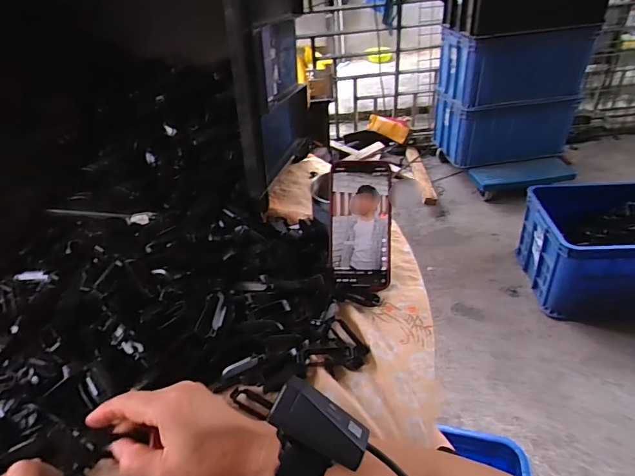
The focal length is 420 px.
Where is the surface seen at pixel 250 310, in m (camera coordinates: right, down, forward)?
(-0.075, 0.080, 0.460)

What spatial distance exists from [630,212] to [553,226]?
17.68 inches

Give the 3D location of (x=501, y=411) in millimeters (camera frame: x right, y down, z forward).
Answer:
(570, 538, 1286)

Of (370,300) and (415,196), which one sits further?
(415,196)

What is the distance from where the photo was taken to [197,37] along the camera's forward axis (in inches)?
30.82

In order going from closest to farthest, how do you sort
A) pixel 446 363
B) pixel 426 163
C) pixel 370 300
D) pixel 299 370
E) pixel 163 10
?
pixel 299 370 < pixel 370 300 < pixel 163 10 < pixel 446 363 < pixel 426 163

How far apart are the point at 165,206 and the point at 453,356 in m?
1.24

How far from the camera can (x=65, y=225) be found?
2.154 feet

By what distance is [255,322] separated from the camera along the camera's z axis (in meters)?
0.46

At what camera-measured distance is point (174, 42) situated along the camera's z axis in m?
0.78

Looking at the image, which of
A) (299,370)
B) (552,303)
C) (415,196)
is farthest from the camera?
(415,196)

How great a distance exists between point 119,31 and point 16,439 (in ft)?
2.25

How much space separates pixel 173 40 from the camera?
78.3cm

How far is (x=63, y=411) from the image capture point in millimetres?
387

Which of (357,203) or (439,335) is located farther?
(439,335)

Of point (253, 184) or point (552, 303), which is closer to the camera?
point (253, 184)

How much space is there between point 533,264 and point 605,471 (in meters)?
0.79

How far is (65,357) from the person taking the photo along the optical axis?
408 mm

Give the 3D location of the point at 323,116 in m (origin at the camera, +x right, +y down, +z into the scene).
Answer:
(0.035, -0.694, 2.372)

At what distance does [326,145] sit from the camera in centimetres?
243.7

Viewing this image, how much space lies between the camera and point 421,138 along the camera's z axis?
2.82 m

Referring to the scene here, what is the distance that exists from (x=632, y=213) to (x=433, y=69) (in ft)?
4.51

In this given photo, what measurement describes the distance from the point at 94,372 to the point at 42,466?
85 millimetres
